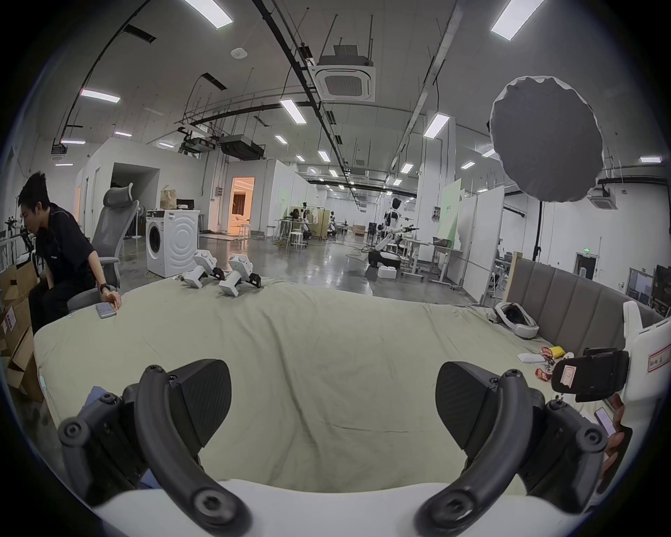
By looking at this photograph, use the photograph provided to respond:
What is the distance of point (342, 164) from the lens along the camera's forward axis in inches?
288.68

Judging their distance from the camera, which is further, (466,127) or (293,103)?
(466,127)

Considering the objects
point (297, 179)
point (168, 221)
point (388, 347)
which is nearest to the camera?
point (388, 347)

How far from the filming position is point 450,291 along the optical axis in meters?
3.17

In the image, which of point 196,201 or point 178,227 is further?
point 196,201

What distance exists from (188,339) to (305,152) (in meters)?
8.23

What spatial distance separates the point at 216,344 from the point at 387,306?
28.72 inches

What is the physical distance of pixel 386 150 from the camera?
6.71 m

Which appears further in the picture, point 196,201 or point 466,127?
point 196,201

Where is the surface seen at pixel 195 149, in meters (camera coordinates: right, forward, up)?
(-5.119, 5.186, 4.404)

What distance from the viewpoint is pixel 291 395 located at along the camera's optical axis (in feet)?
1.14

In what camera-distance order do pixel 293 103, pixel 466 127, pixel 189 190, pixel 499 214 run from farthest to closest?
pixel 189 190, pixel 466 127, pixel 293 103, pixel 499 214

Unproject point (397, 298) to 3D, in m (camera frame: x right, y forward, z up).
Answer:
(0.845, 2.581, -0.395)

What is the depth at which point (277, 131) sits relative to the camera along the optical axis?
5970 mm

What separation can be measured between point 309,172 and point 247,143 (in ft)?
9.05

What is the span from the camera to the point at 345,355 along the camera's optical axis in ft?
1.69

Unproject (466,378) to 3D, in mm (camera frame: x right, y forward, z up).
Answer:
(59, 68, -49)

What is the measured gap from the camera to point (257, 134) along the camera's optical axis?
19.115ft

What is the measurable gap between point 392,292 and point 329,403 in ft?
8.62

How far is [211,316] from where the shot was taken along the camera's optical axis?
587 millimetres

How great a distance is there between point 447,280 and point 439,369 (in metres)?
3.90

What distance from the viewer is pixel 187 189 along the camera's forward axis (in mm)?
5481

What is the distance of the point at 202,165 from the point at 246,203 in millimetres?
2482
